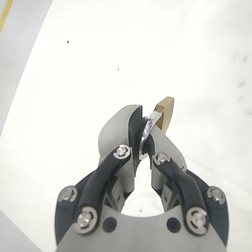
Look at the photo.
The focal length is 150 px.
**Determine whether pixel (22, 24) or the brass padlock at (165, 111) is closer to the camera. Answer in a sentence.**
For pixel (22, 24) versus the brass padlock at (165, 111), closer to the camera is the brass padlock at (165, 111).

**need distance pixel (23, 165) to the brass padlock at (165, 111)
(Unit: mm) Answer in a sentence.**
Taking depth into account, pixel (23, 165) and the brass padlock at (165, 111) are 342 millimetres apart.

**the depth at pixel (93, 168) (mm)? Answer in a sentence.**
Relative to the camera, pixel (93, 168) sits at a depth of 281 millimetres.

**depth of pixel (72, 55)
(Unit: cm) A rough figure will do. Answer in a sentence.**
From the lens, pixel (72, 55) is about 28 centimetres away.

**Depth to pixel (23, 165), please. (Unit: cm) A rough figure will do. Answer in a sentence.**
From the lens, pixel (23, 165) is about 34 centimetres away.

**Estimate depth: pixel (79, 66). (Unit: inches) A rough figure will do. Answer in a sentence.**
The camera is separated from pixel (79, 66) by 11 inches.

